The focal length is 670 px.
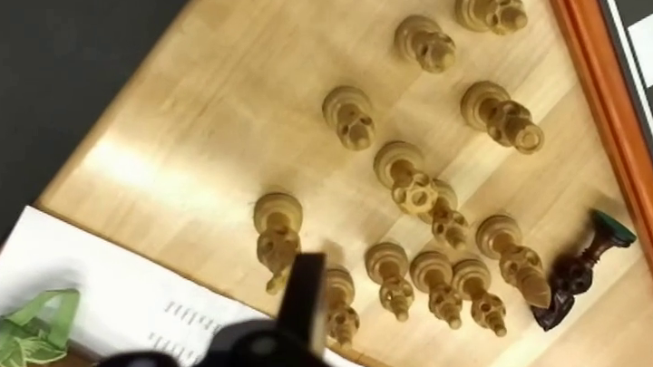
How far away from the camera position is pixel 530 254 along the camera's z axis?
15.12 inches

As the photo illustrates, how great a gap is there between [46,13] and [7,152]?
303 millimetres

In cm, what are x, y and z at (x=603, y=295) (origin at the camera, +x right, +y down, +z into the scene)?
(19.7, 8.0, 45.5)

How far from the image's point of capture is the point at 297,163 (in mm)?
406

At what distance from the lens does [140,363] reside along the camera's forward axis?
0.106m

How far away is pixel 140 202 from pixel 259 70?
0.354 feet

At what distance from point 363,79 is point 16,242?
8.82 inches

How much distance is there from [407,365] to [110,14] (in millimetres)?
1113

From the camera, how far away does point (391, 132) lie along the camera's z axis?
1.319 ft

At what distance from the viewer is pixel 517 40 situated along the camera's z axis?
38.7cm

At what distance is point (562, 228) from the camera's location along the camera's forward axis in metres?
0.433

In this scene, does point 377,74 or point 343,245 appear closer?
point 377,74

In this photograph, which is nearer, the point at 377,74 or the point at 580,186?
the point at 377,74

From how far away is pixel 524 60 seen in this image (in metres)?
0.391

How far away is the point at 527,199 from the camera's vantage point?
423 millimetres

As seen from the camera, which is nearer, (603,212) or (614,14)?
(614,14)

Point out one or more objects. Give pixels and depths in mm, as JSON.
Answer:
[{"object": "tabletop", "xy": [243, 60], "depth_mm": 382}, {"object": "chessboard", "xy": [593, 60], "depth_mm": 377}]

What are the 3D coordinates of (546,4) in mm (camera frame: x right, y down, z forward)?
(128, -104, 380)
